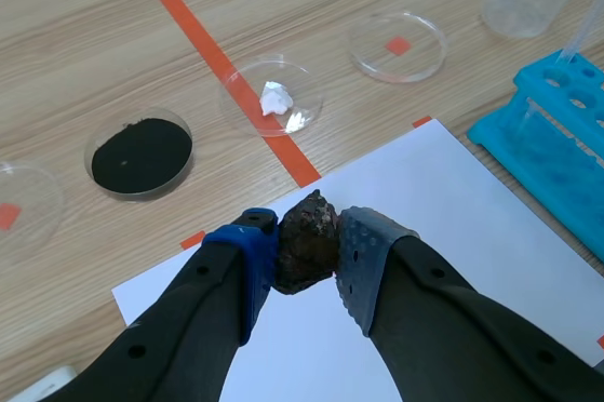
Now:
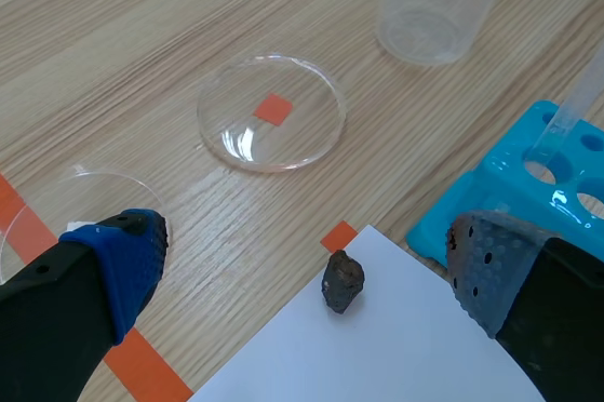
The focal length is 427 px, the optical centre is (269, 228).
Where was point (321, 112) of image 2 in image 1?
[429, 53]
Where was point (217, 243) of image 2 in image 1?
[349, 112]
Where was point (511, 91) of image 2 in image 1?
hidden
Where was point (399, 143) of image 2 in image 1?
[477, 80]
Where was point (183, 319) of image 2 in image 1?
[323, 145]
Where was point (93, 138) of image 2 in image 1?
[280, 43]
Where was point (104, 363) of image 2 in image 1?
[276, 156]
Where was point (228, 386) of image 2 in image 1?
[344, 180]
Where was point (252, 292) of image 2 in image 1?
[365, 140]
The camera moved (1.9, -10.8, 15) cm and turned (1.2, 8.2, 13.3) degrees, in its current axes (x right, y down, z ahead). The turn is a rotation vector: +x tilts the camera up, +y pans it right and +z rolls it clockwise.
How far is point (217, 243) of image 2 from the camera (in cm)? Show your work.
In image 1: (349, 112)
Lens distortion: small
With the camera's turn undone = (349, 112) rotated by (-1.2, -8.2, -13.3) degrees = (260, 115)
Parallax in y = 115 - 243 = -128 px
Pixels from centre = 115 - 228 = -113 px
Depth = (focal length × move down - pixels from centre × move ahead) / parallax = (427 × (-10.8) - (-113) × 15) / (-128) = (-4611.6 - (-1695)) / (-128) = -2916.6 / (-128) = 22.8 cm
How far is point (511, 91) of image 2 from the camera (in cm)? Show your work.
In image 1: hidden, so can't triangulate
Depth ≈ 27.4 cm
